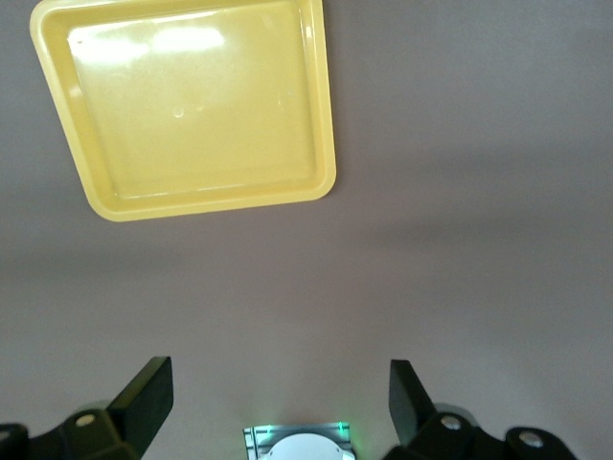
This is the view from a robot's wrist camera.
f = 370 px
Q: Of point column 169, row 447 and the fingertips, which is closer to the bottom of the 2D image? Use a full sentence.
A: Point column 169, row 447 is closer to the bottom edge than the fingertips.
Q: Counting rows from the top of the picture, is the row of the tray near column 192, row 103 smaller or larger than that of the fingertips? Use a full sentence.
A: The row number is smaller for the tray near column 192, row 103.
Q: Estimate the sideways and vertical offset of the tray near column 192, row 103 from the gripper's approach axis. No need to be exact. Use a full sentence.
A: The gripper should go 14 centimetres to the left and 19 centimetres up.
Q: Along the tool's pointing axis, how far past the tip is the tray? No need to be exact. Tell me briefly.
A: 34 centimetres forward.
